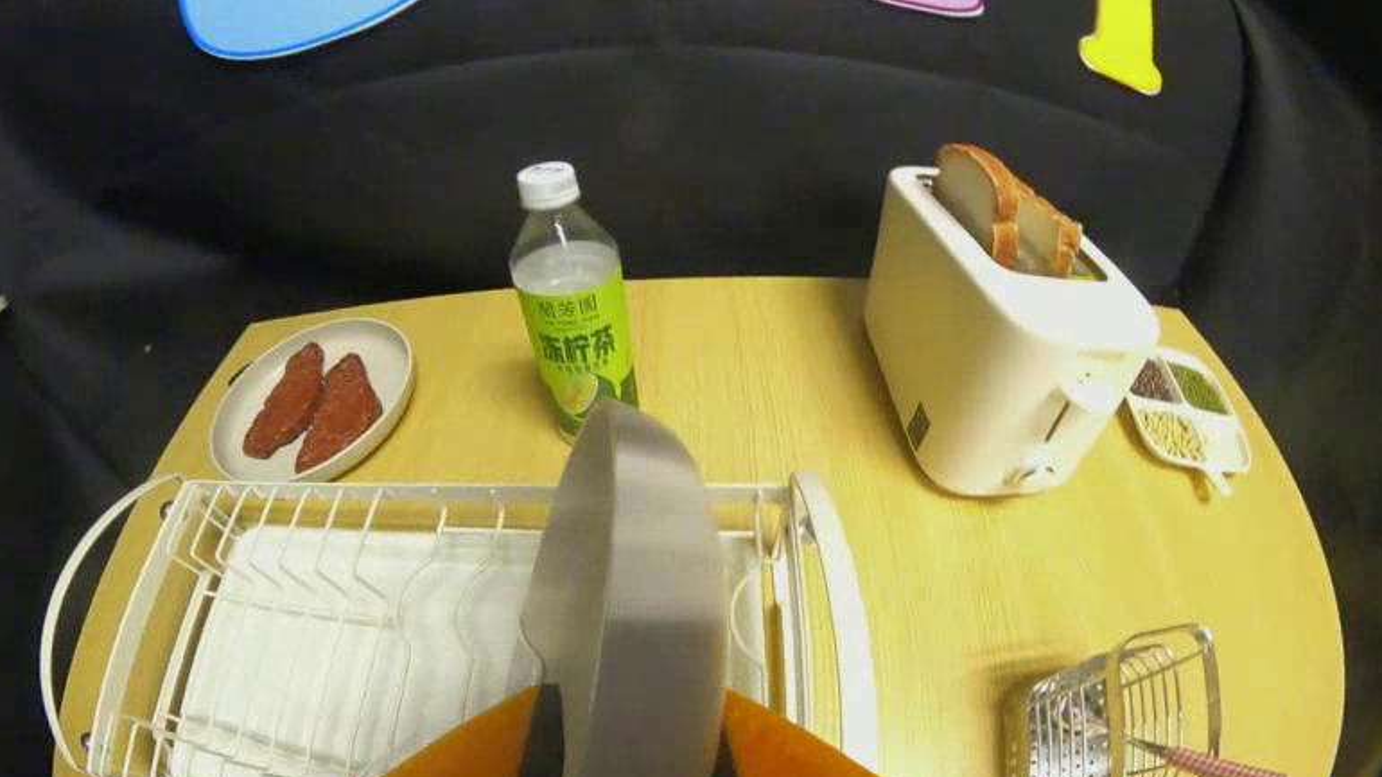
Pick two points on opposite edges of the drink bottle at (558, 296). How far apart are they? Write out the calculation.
Real span ~ 5.6 cm
Edges: (521, 308), (621, 279)
Span in pixels = sqrt((621 - 521)**2 + (308 - 279)**2) = 104 px
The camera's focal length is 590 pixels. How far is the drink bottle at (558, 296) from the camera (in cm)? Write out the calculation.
Distance from the camera = focal length * real span / span in pixels = 590 * 5.6 / 104 = 31.8 cm
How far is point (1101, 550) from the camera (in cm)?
29.4
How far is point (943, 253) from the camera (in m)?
0.28
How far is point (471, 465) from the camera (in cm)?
39.6
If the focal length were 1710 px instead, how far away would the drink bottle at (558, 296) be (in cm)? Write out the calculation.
Distance from the camera = focal length * real span / span in pixels = 1710 * 5.6 / 104 = 92.1 cm
